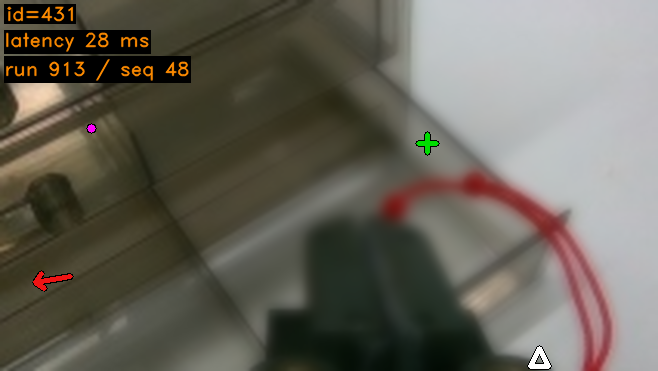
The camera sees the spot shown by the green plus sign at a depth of 0.199m.
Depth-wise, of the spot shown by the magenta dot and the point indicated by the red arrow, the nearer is the spot shown by the magenta dot.
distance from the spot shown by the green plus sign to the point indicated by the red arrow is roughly 0.123m
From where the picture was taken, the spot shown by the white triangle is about 0.177m away.
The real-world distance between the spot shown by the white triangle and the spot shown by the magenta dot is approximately 0.126m.
